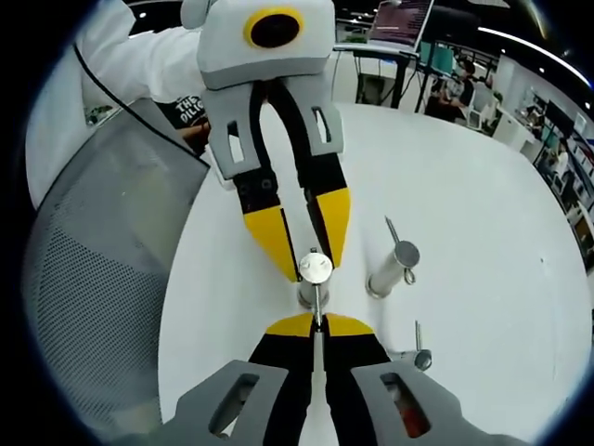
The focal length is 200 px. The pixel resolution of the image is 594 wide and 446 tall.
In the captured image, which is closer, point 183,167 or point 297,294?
point 297,294

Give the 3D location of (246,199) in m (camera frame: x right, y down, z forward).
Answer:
(-0.033, -0.015, 0.099)

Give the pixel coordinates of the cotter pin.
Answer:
(316,301)

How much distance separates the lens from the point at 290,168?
261mm

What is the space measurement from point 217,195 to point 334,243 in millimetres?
186

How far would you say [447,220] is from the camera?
8.27 inches

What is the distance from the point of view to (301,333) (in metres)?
0.080

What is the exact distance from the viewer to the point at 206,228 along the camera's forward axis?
8.03 inches

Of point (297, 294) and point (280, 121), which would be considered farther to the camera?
point (280, 121)

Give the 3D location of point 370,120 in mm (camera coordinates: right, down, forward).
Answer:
(133, -233, 368)

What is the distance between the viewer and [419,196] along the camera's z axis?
0.233 m

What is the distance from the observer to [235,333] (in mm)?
141

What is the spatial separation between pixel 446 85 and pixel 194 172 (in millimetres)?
2529

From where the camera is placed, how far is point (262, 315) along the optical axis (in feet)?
0.497

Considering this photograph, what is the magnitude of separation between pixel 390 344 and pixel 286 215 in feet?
0.544

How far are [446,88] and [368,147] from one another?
227.1cm

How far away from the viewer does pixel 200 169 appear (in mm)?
256

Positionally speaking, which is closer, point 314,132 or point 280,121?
point 314,132
